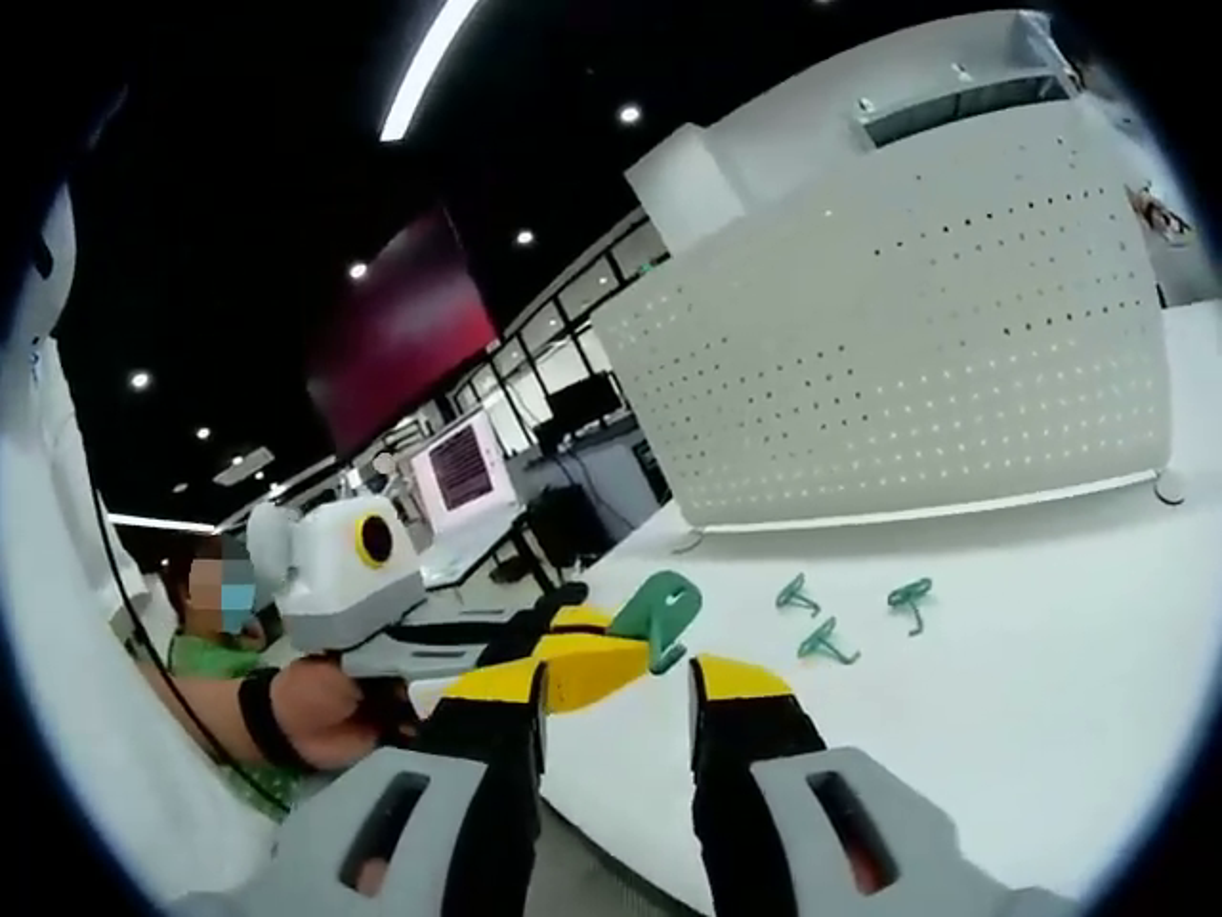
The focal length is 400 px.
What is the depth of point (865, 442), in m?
0.376
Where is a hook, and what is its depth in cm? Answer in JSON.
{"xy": [663, 616], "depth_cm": 14.5}
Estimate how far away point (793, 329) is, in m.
0.377
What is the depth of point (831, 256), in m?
0.309
